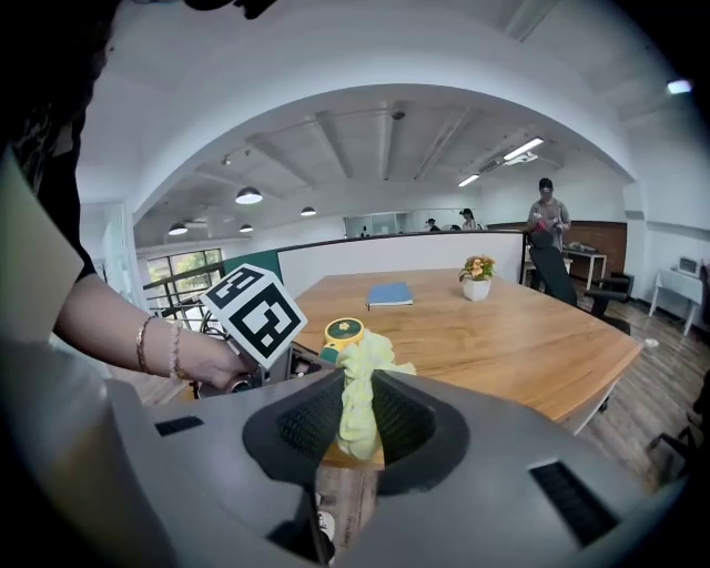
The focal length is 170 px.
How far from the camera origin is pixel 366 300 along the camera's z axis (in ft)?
1.964

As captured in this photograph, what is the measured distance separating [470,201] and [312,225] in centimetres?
577.9

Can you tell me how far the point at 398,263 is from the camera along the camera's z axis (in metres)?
1.067

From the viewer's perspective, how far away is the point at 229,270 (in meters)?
1.330

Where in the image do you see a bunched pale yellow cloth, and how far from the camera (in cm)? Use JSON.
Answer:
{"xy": [357, 388], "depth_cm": 10.2}

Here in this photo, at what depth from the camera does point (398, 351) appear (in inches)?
12.12

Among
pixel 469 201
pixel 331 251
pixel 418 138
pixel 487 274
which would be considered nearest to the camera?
pixel 487 274

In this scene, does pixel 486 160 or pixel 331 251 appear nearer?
pixel 331 251

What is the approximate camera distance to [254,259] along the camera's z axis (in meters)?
1.235

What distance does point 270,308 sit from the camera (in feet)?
0.490

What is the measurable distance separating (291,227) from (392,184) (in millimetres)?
3889

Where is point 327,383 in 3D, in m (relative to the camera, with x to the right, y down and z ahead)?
(-0.017, 0.054, 0.087)

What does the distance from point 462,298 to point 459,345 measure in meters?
0.285

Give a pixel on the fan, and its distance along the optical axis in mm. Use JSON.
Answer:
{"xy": [343, 331], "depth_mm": 325}

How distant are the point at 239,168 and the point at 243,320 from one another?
16.403ft

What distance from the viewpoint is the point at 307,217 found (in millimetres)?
5589

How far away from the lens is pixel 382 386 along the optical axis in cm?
9.3

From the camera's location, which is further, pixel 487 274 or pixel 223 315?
pixel 487 274

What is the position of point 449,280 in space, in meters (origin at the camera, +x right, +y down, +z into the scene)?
(0.445, -0.038, 0.754)
